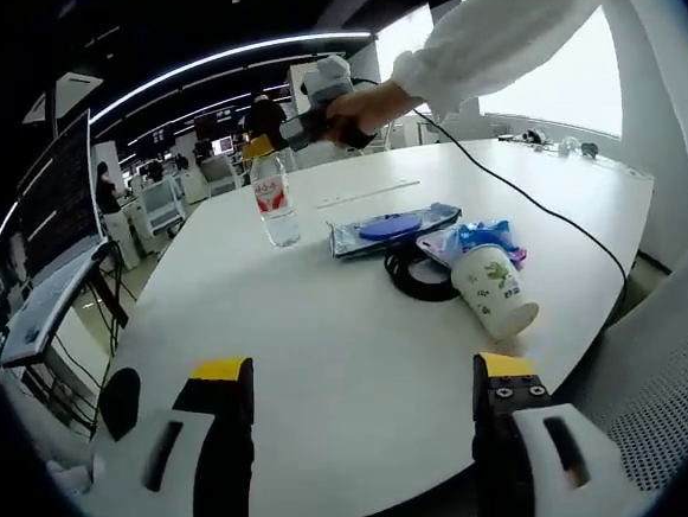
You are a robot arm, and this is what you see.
Q: What is the distance between the blue pouch located at (391, 229) and pixel (542, 317), measured point to point, in cm?
A: 26.3
Q: Determine whether the white worktop located at (332, 346) is located at a distance greater than 41 cm from the camera. Return a boolean.
A: false
Q: How far is the blue pouch located at (391, 229) from where the picture was taken, in cm?
A: 39.6
Q: What is the depth value of pixel (436, 320), in cm?
A: 24.4
Q: The paper cup located at (495, 291) is how far from the camera, in cm?
A: 19.0
